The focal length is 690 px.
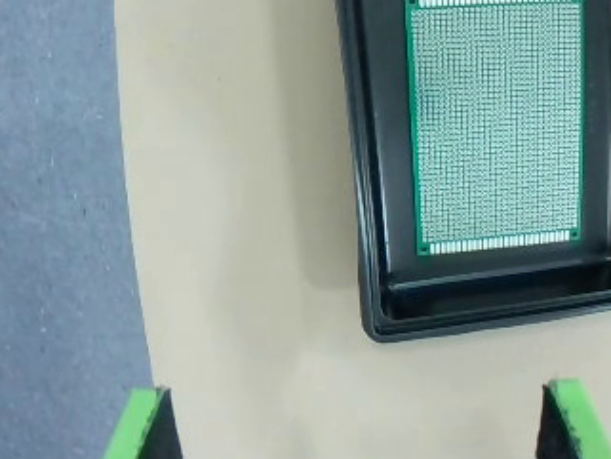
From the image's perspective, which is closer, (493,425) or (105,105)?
(493,425)

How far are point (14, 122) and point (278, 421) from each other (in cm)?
103.6

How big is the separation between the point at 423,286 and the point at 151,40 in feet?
0.54

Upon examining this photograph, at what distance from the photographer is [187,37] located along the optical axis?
0.28 m

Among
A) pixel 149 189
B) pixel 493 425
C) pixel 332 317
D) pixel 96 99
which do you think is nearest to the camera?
pixel 149 189

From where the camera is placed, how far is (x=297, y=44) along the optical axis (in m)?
0.28

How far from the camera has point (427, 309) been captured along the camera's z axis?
30.4 centimetres

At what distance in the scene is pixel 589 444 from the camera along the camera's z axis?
116mm

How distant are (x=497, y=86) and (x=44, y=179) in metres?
1.11

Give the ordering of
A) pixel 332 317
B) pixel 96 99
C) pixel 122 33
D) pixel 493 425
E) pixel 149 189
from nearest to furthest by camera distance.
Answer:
1. pixel 122 33
2. pixel 149 189
3. pixel 332 317
4. pixel 493 425
5. pixel 96 99

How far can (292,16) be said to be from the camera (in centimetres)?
28.0

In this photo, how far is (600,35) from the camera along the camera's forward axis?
27.6 cm

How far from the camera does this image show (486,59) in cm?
28.3

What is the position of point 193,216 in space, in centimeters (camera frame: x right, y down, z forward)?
(-5.2, -0.6, 31.3)

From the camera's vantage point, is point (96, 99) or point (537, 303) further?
point (96, 99)

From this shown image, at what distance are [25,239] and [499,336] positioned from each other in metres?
1.15

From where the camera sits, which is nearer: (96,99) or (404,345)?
(404,345)

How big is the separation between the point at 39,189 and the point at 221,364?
1.02 m

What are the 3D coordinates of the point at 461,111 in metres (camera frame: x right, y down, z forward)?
(0.068, -0.051, 0.291)

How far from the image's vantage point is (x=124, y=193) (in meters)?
1.24

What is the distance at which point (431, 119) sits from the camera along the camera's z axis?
29.3cm

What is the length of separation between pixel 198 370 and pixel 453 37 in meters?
0.20

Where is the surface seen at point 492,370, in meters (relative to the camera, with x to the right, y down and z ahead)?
(0.096, 0.074, 0.341)
